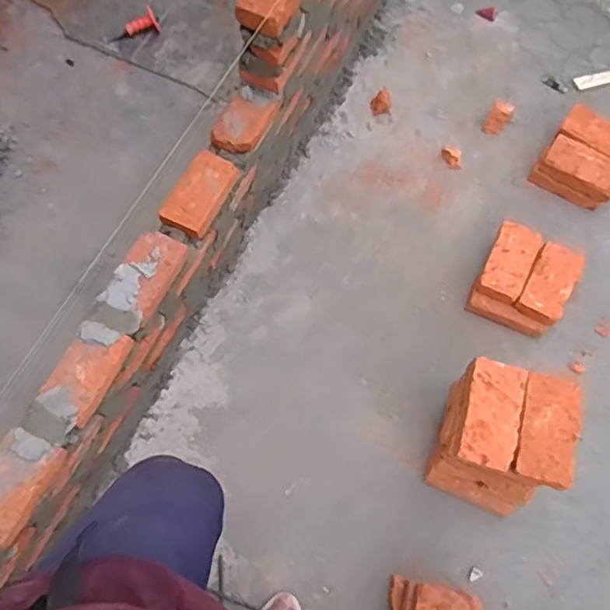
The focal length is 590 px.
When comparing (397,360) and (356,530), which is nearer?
(356,530)

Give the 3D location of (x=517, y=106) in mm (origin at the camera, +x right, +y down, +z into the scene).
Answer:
(609, -569, 1689)

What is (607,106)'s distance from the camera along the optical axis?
1743mm

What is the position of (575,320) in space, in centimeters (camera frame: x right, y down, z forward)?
(69.6, 3.9, 151.3)

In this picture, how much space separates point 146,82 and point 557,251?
1249 mm

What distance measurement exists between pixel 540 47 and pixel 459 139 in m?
0.400

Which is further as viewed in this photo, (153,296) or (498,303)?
(498,303)

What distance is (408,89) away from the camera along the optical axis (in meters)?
1.740

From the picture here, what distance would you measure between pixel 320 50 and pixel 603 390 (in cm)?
111.3

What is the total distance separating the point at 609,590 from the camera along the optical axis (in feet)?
4.278

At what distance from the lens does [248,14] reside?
3.926ft

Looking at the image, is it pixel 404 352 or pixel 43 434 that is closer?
pixel 43 434

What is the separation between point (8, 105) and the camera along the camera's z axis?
176.4cm

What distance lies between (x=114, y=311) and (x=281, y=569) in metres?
0.660

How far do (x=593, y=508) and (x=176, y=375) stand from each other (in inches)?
40.42

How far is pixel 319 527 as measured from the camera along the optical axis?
130.2 cm

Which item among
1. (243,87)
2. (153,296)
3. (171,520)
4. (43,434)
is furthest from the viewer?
(243,87)

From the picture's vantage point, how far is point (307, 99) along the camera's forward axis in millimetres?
1608

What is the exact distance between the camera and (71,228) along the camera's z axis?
1.615 meters

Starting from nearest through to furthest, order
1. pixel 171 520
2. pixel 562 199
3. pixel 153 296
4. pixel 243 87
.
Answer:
pixel 171 520, pixel 153 296, pixel 243 87, pixel 562 199

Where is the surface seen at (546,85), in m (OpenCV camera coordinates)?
(0.707, -0.641, 1.720)

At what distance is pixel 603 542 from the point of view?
1.333 meters

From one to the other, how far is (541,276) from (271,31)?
841mm
